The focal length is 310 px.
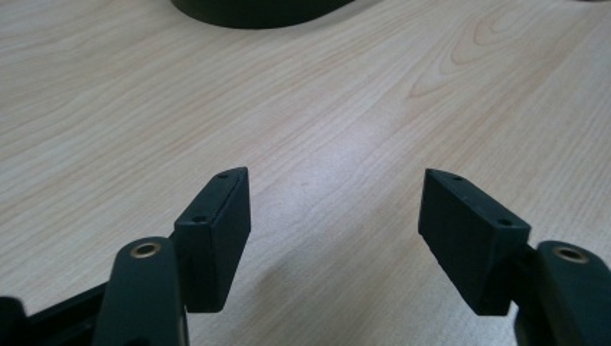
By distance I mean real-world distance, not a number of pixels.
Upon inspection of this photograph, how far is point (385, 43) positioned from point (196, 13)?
0.13m

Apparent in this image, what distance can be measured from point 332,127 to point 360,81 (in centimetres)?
4.2

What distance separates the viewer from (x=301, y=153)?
0.15 m

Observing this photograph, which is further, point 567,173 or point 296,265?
point 567,173

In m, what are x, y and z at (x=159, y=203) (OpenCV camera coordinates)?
(-0.063, 0.013, 0.135)

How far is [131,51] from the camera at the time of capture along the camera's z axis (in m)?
0.20

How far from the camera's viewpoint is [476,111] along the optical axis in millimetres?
171

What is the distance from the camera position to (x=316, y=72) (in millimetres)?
188

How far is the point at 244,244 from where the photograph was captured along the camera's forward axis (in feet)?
0.31

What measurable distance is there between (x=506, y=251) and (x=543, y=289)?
0.035 feet

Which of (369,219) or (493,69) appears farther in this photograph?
(493,69)

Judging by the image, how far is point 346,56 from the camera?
0.20 metres

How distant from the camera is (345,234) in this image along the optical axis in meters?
0.13

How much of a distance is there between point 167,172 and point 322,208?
7.3 centimetres

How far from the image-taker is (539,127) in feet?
0.54

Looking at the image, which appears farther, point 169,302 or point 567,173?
point 567,173

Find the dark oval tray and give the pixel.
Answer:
(260,12)

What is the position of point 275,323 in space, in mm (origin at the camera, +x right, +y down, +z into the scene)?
(-10, 53, 109)
